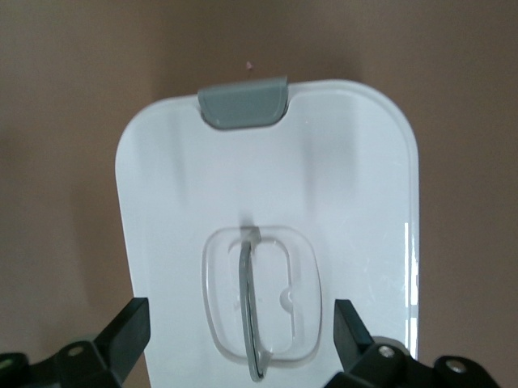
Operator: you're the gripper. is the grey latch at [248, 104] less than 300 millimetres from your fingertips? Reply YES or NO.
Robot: YES
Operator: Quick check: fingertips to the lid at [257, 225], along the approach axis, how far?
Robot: Along where the gripper points, the separation between its tips and the lid at [257, 225] is 3.2 inches.
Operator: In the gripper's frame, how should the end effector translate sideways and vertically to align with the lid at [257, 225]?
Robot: The alignment correction needed for the lid at [257, 225] in gripper coordinates is 0.3 inches right and 1.3 inches up.
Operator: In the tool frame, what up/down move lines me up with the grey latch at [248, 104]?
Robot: In the gripper's frame, the vertical correction needed to align with the grey latch at [248, 104] is 4.8 inches up.
